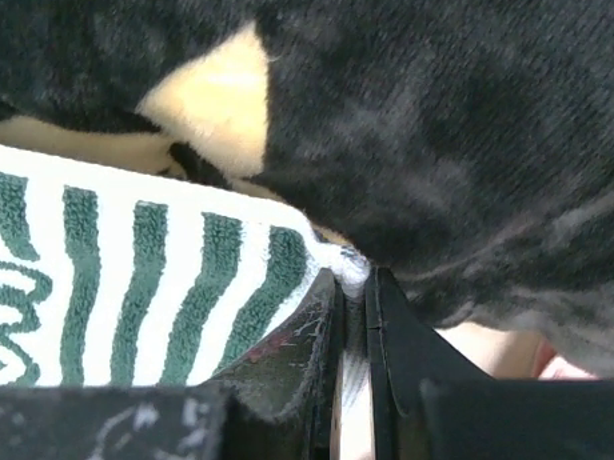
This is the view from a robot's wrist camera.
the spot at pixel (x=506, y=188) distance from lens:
14.5 centimeters
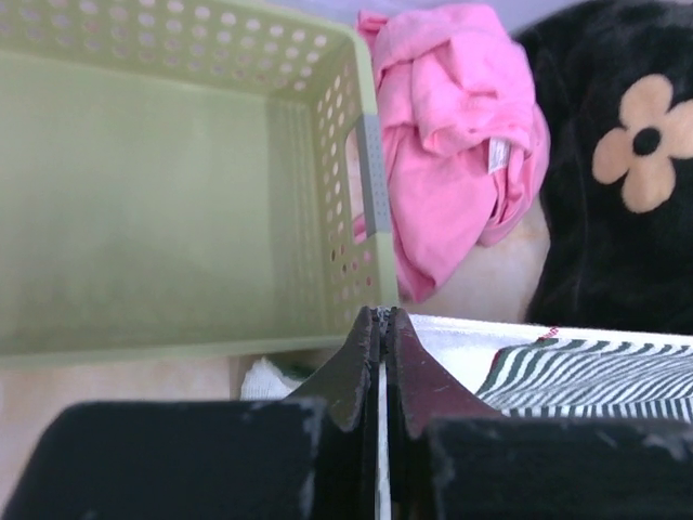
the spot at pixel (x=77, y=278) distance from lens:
28.4 centimeters
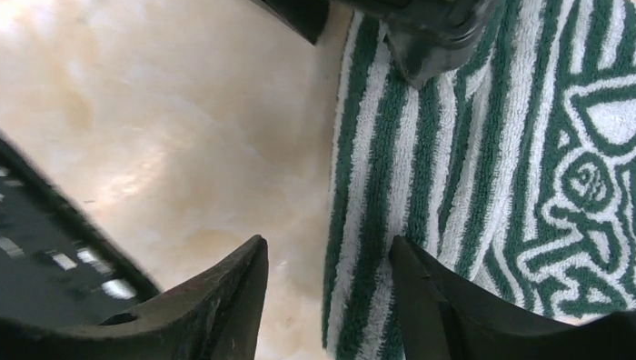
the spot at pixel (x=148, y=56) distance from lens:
16.4 centimeters
